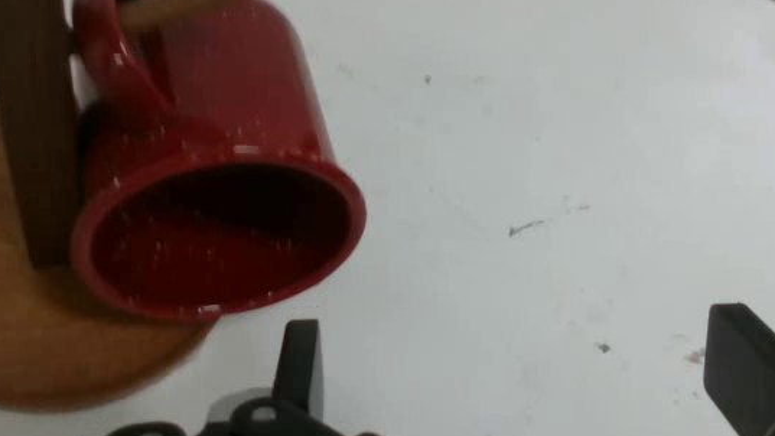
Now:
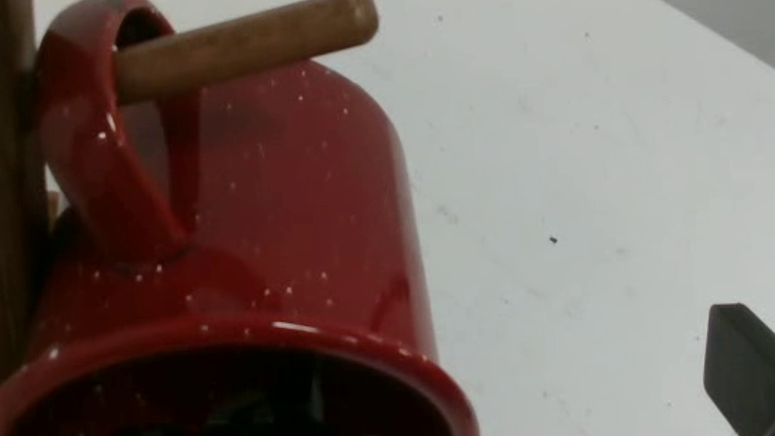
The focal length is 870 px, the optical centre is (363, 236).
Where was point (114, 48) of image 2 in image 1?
[114, 6]
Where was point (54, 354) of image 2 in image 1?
[116, 182]
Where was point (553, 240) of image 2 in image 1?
[427, 77]
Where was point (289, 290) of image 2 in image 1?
[240, 132]
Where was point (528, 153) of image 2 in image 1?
[402, 14]
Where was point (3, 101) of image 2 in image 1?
[60, 48]
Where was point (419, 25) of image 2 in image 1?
out of view
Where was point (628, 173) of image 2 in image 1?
[480, 20]
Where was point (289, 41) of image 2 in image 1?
out of view
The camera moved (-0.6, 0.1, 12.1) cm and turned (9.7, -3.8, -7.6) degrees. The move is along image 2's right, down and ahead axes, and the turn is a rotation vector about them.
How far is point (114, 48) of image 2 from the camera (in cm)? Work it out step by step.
Match in image 1: (114, 6)
Lens distortion: small
With the camera's turn undone = (114, 6) rotated by (-9.7, 3.8, 7.6) degrees = (204, 135)
Disparity in x = 204 - 114 = 90 px
Pixels from centre = 204 - 363 = -159 px
Depth = (focal length · move right - pixels from centre · move ahead) / disparity = (870 · (-0.6) - (-159) · 12.1) / 90 = (-522 - (-1923.9)) / 90 = 1401.9 / 90 = 15.6 cm
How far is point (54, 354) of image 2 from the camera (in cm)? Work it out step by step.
Match in image 1: (116, 182)
Lens distortion: small
With the camera's turn undone = (116, 182) rotated by (-9.7, 3.8, 7.6) degrees = (176, 301)
Disparity in x = 176 - 54 = 122 px
Pixels from centre = 176 - 363 = -187 px
Depth = (focal length · move right - pixels from centre · move ahead) / disparity = (870 · (-0.6) - (-187) · 12.1) / 122 = (-522 - (-2262.7)) / 122 = 1740.7 / 122 = 14.3 cm
